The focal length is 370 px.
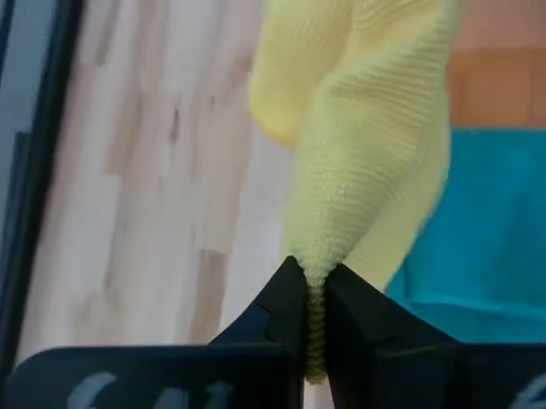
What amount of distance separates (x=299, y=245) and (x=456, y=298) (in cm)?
19.6

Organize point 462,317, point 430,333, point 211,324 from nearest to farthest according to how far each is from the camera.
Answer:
point 430,333
point 462,317
point 211,324

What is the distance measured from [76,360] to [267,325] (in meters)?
0.035

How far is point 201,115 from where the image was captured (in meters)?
0.355

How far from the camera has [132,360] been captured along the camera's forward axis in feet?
0.113

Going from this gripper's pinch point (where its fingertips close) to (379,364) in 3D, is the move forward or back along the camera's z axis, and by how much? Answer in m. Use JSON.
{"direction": "back", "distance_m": 0.054}

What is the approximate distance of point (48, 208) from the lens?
15.75 inches

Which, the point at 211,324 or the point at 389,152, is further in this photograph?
the point at 211,324

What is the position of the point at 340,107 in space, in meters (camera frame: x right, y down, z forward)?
(0.019, -0.027, 0.102)

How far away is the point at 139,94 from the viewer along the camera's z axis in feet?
1.246

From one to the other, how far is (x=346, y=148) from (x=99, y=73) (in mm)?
387

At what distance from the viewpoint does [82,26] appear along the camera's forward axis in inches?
16.29

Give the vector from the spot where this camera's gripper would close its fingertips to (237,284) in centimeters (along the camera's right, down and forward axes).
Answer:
(-4.2, 5.1, 21.7)

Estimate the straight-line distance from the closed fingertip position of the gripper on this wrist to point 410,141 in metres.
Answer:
0.047

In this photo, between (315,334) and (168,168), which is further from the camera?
(168,168)

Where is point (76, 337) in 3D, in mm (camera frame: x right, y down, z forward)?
(-200, 136, 371)

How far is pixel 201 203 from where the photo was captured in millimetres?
345

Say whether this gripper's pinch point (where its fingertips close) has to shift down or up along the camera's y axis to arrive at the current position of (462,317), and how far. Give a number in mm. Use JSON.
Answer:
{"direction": "down", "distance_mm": 59}

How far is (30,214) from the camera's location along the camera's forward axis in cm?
39.0

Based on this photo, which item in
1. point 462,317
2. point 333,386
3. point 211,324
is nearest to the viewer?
point 333,386

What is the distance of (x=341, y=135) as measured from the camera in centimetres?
9.9

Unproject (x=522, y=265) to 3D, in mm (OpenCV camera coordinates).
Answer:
(168, 41, 245)

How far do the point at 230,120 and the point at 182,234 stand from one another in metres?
0.116

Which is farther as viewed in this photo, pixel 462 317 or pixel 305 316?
pixel 462 317

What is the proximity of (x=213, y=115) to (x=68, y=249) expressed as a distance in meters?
0.209

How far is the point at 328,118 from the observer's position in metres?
0.103

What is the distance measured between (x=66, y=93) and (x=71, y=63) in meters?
0.035
